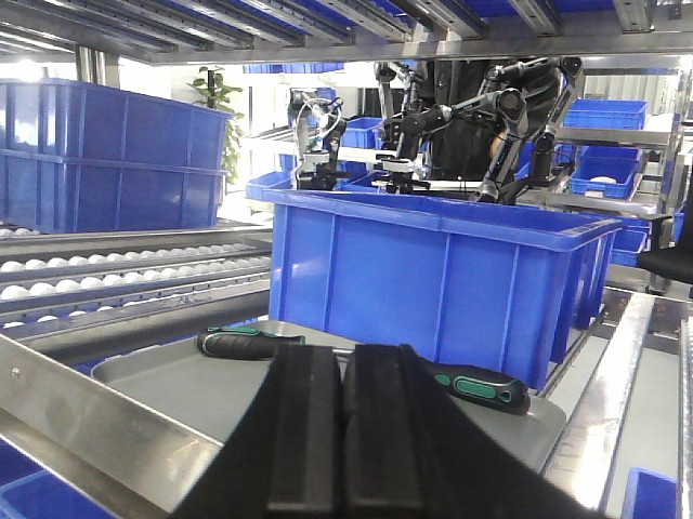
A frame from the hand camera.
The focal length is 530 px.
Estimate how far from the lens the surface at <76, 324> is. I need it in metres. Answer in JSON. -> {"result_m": 0.561}
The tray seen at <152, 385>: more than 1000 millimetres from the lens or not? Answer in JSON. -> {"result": false}
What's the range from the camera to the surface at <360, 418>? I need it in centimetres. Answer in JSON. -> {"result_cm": 8.8}
